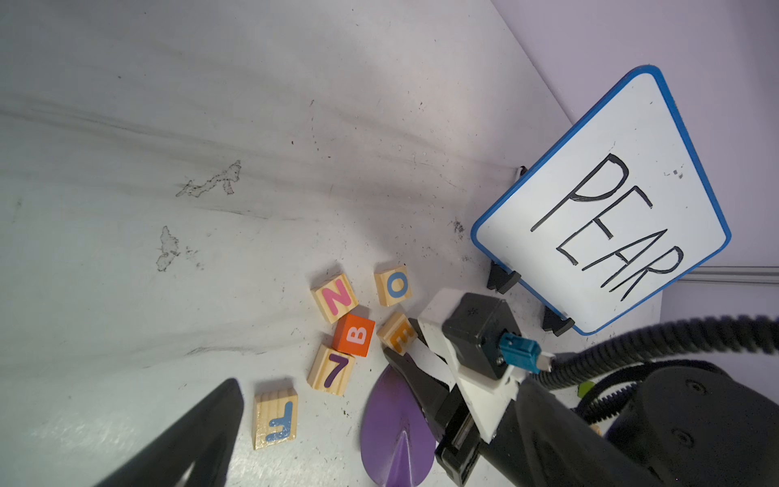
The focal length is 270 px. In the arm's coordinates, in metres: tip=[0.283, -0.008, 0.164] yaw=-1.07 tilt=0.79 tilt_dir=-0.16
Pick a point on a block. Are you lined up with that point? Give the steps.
Block: pixel (353, 337)
Spot straight below the gripper: (287, 328)
Error right in the image ~ 0.052 m
Error up in the image ~ -0.010 m
Image right, in the arm's axes = (cos(yaw), sin(yaw)) = (cos(-1.07), sin(-1.07)) = (0.480, -0.877)
Image up, in the arm's axes = (-sin(yaw), cos(yaw)) = (0.877, 0.480)
Move = error right * image right + error up * image up = 0.052 * (0.480, -0.877) + (-0.010) * (0.877, 0.480) = (0.016, -0.050) m
Target = tip + move = (0.283, -0.008) + (0.016, -0.050) = (0.299, -0.058) m
Length of the move = sqrt(0.016**2 + (-0.050)**2) = 0.052 m
Lined up (within 0.02 m)? 0.052 >= 0.02, so no
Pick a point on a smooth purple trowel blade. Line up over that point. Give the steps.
Smooth purple trowel blade: pixel (396, 437)
Spot straight below the gripper: (287, 328)
Error right in the image ~ 0.091 m
Error up in the image ~ -0.092 m
Image right, in the arm's axes = (cos(yaw), sin(yaw)) = (cos(-1.07), sin(-1.07)) = (0.480, -0.877)
Image up, in the arm's axes = (-sin(yaw), cos(yaw)) = (0.877, 0.480)
Move = error right * image right + error up * image up = 0.091 * (0.480, -0.877) + (-0.092) * (0.877, 0.480) = (-0.037, -0.124) m
Target = tip + move = (0.283, -0.008) + (-0.037, -0.124) = (0.246, -0.132) m
Length of the move = sqrt((-0.037)**2 + (-0.124)**2) = 0.129 m
Lined up to begin with (within 0.02 m)? 0.129 >= 0.02, so no
